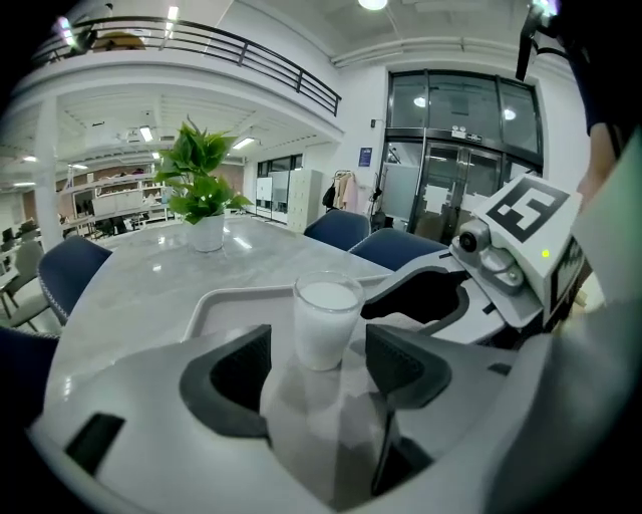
What's the 3D distance the surface at (243,218) to the cup at (325,321)? Answer: 0.85 m
Looking at this photo, what's the depth of the surface at (341,134)? Answer: 3.25 m
How far back from the lens is the cup at (325,321)? Answer: 0.11 m
